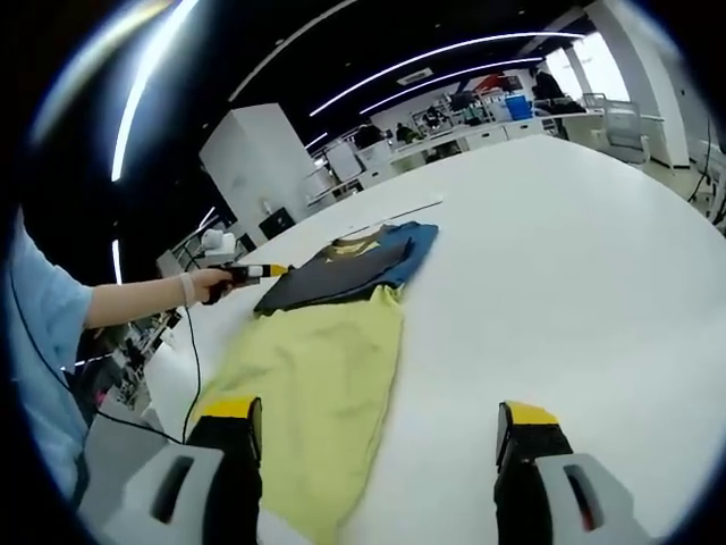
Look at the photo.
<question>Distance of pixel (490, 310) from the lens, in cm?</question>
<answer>17.6 centimeters</answer>
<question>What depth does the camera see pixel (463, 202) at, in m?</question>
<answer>0.384 meters</answer>
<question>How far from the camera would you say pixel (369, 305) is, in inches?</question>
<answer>9.8 inches</answer>
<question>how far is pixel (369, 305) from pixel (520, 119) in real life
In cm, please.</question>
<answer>252.8 centimeters</answer>
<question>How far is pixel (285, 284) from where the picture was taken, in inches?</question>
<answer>17.9 inches</answer>
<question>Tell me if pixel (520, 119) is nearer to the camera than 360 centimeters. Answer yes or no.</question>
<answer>Yes</answer>
